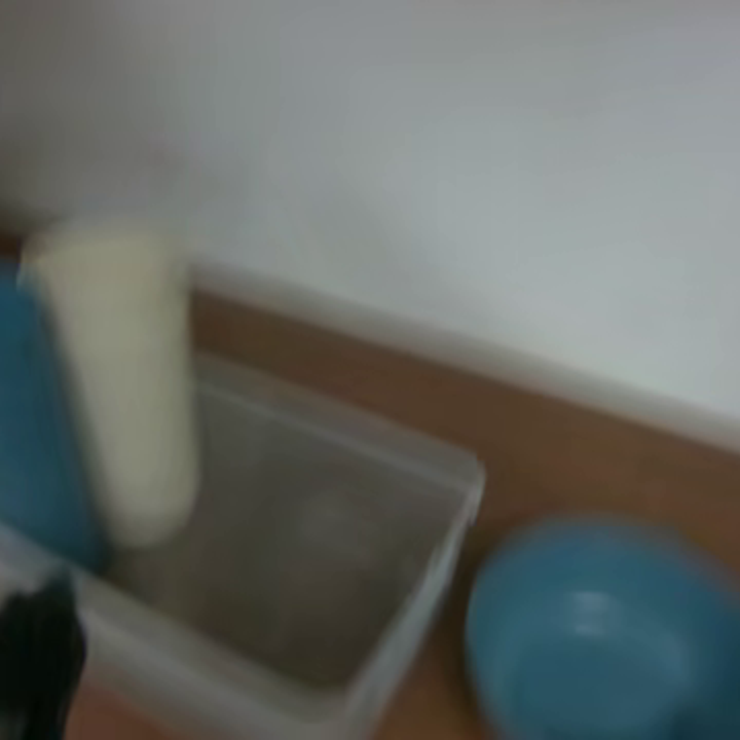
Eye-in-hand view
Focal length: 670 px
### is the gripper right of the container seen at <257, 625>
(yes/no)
Yes

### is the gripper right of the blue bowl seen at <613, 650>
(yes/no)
No

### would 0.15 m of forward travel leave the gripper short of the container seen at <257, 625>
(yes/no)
Yes

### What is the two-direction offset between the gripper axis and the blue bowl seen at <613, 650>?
Right: 13.0 cm and down: 26.7 cm

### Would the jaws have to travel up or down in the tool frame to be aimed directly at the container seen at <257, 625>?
Down

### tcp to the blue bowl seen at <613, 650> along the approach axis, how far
23.8 cm

